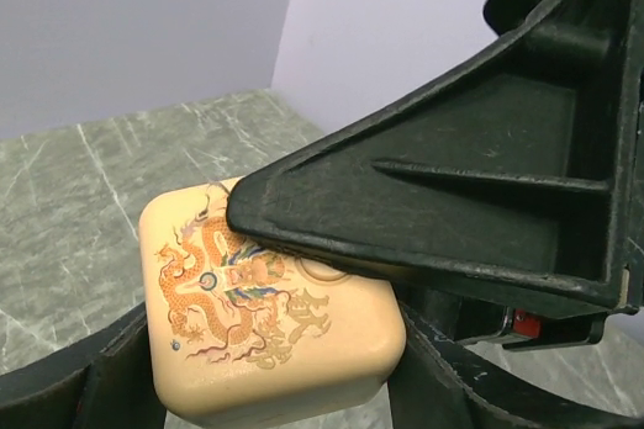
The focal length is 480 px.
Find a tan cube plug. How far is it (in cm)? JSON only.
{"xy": [265, 338], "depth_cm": 10.4}
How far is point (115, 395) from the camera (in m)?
0.10
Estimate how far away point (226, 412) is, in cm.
10.4
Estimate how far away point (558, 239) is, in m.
0.10
